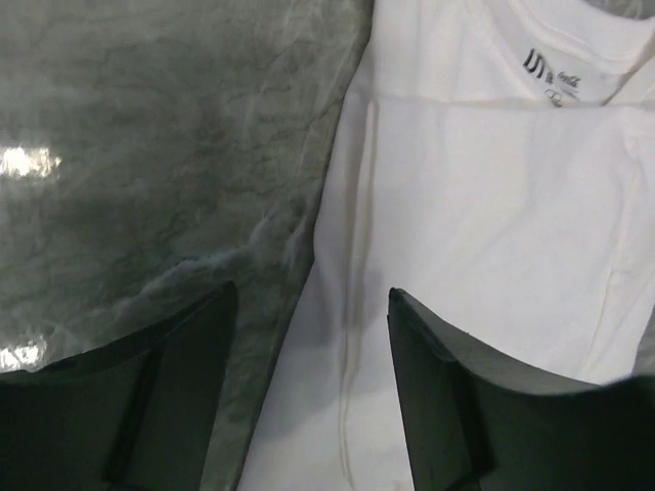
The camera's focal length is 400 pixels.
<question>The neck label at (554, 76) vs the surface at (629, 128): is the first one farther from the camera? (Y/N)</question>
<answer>N.</answer>
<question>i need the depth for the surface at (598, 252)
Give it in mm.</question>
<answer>260</answer>
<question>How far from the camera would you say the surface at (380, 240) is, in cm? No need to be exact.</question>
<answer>17</answer>
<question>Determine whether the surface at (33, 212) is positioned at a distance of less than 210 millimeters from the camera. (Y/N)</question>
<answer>Y.</answer>
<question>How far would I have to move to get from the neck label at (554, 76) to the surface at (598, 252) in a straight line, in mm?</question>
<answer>123</answer>
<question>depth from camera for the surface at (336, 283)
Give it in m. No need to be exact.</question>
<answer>0.17</answer>
